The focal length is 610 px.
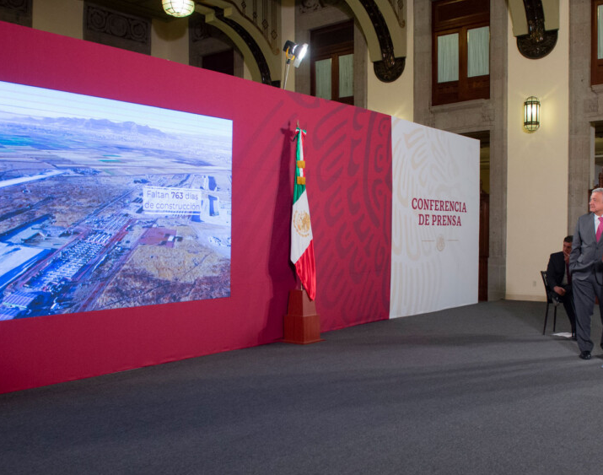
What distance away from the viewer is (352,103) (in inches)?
495

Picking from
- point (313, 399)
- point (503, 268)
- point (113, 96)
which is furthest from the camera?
point (503, 268)

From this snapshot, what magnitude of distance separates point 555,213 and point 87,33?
10.1 metres

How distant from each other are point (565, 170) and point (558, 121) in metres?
0.81

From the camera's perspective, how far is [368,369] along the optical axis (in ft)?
16.7

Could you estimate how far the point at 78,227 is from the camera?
4654mm

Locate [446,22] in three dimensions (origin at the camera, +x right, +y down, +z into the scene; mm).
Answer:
(2684, -3980, 11350)

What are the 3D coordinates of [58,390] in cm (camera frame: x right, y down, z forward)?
(-174, 109, 439)

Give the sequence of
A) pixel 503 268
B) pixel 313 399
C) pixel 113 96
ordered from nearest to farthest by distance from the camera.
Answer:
pixel 313 399 → pixel 113 96 → pixel 503 268

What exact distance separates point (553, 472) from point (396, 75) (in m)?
9.89

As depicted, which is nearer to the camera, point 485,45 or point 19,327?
point 19,327

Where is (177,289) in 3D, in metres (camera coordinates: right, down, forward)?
(-1.09, 0.46, 5.40)

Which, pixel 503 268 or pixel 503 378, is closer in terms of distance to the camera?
pixel 503 378

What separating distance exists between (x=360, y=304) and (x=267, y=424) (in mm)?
4109

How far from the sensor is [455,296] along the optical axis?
943cm

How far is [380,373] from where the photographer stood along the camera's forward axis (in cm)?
495

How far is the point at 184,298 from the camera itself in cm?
546

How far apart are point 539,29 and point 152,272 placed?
319 inches

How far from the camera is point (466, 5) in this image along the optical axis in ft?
36.3

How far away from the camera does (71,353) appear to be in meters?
4.67

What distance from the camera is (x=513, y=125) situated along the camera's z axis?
34.5 feet

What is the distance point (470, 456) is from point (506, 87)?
874 cm

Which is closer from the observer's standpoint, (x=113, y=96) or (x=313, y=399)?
(x=313, y=399)
